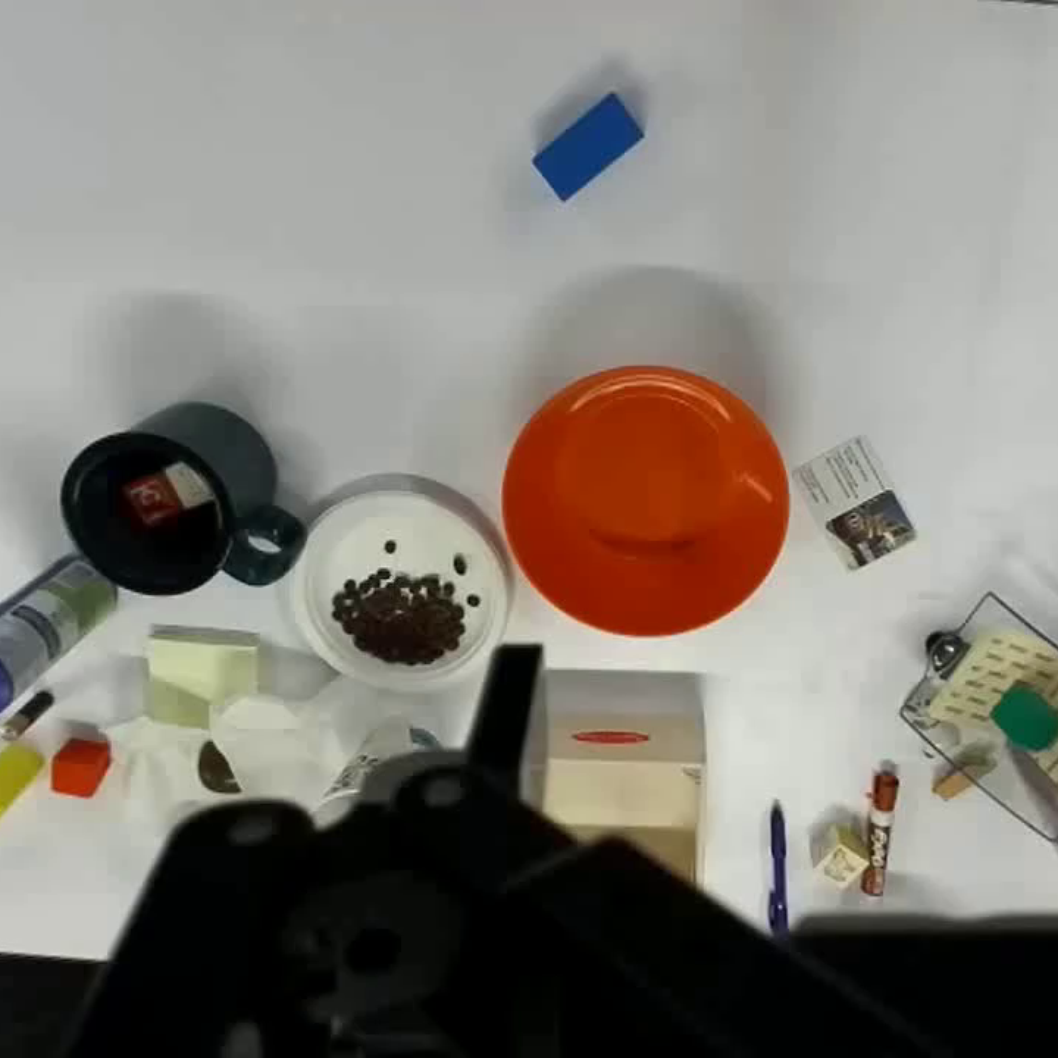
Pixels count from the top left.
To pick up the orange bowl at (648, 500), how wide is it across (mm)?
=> approximately 176 mm
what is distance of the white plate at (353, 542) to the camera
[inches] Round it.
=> approximately 29 in
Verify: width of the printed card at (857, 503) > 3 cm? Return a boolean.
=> true
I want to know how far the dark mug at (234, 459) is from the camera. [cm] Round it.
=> approximately 66 cm
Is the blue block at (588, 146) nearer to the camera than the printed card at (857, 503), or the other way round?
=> the blue block
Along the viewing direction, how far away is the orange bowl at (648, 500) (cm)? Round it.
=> approximately 70 cm
